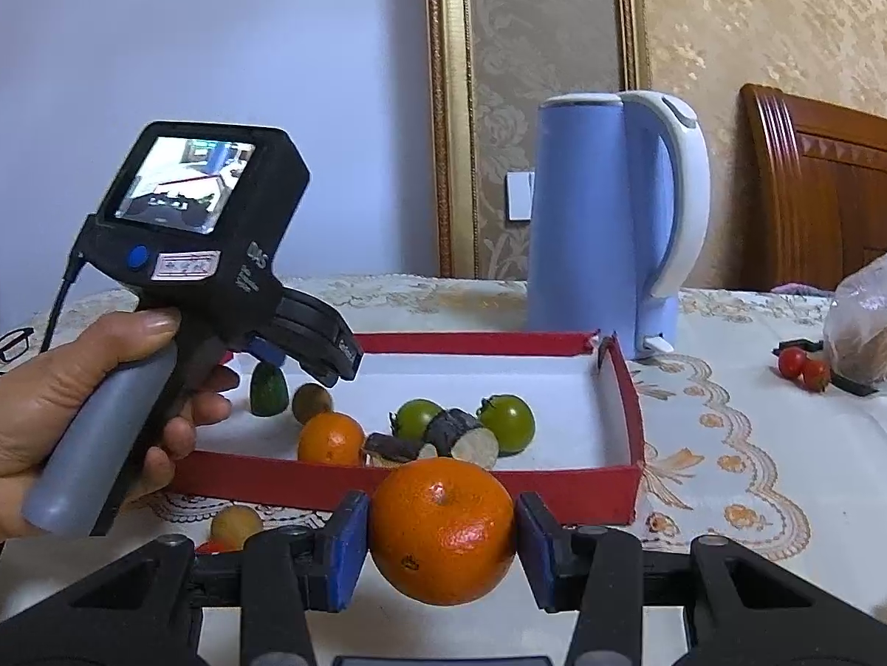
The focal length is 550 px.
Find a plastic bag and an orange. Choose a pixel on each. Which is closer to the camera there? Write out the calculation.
Plastic bag: pixel (885, 314), depth: about 32.6 cm
Orange: pixel (442, 517), depth: about 12.3 cm
Compare the depths: 12.3 < 32.6
Answer: orange
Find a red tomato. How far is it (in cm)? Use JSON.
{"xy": [790, 361], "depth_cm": 40.3}
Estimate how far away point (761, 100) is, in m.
0.87
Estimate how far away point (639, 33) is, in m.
0.84
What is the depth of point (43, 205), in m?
1.04
